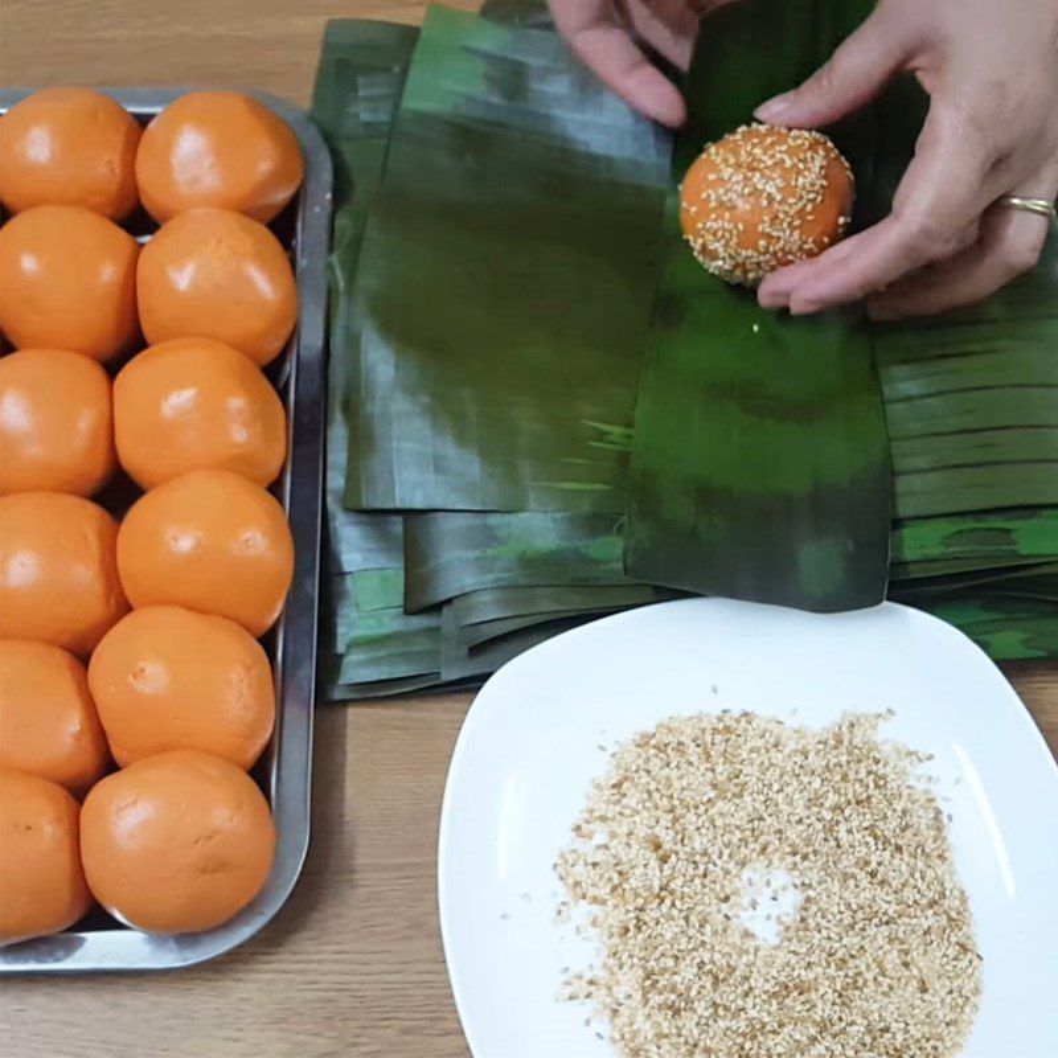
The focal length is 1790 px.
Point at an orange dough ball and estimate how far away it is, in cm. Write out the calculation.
Location: (176, 841)
Opposite edges: (82, 857), (274, 827)
Span in the image = √((274 - 82)² + (857 - 827)²) = 194 px
Physical span ≈ 6.4 cm
Depth = focal length × physical span / span in the image = 1790 × 6.4 / 194 = 59.1 cm
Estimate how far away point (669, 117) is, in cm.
72.2
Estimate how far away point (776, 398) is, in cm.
67.2
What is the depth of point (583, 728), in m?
0.65
